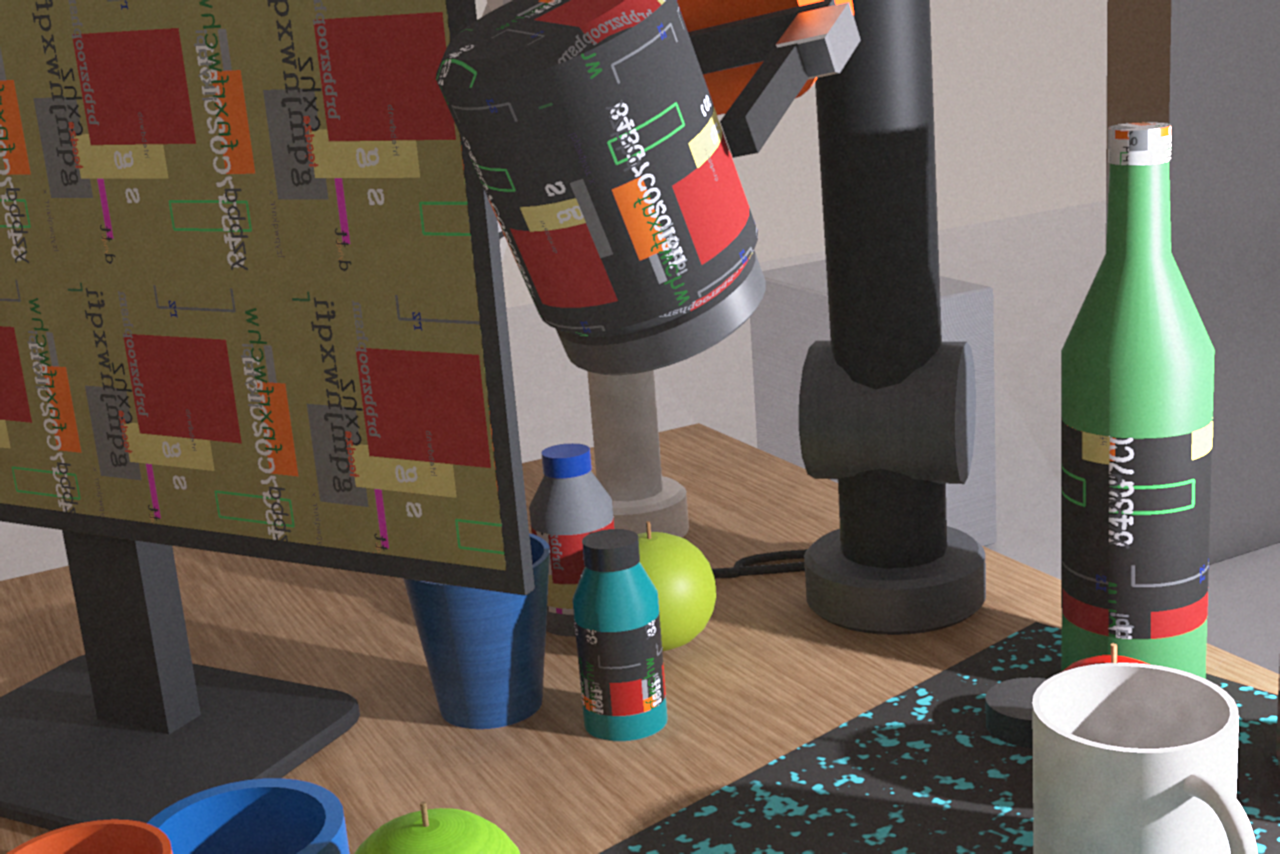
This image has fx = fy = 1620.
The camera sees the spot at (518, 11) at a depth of 20 inches.
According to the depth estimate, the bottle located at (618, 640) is 33 inches from the camera.
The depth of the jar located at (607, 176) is 19 inches.
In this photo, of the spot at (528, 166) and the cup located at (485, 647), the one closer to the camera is the spot at (528, 166).
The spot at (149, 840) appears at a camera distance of 24 inches.
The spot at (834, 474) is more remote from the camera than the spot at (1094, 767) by 13 inches.
